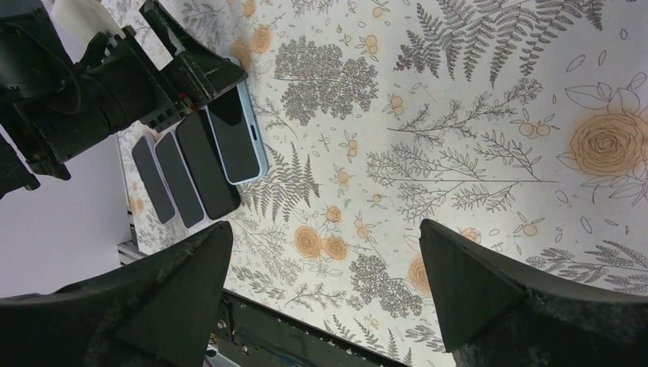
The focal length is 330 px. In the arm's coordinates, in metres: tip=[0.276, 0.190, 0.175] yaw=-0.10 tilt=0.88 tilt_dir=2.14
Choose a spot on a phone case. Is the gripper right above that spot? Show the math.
Phone case: at (167, 149)
Where the gripper would land: (444, 172)
Error right in the picture: about -0.422 m
Error up in the picture: about -0.005 m (measured in the arm's xy plane; from this camera angle, the point appears above the landing spot)
Picture right, in the arm's axes = (cos(yaw), sin(yaw)) = (cos(-0.10), sin(-0.10)) = (0.995, -0.100)
Picture up, in the arm's axes = (-sin(yaw), cos(yaw)) = (0.100, 0.995)
Move = error right * picture right + error up * picture up = -0.422 * (0.995, -0.100) + (-0.005) * (0.100, 0.995) = (-0.420, 0.037) m
Goal = tip + move = (0.276, 0.190) + (-0.420, 0.037) = (-0.144, 0.227) m
Length of the move = sqrt((-0.420)^2 + 0.037^2) = 0.422 m
Lined up (within 0.02 m)? 0.422 >= 0.02, so no
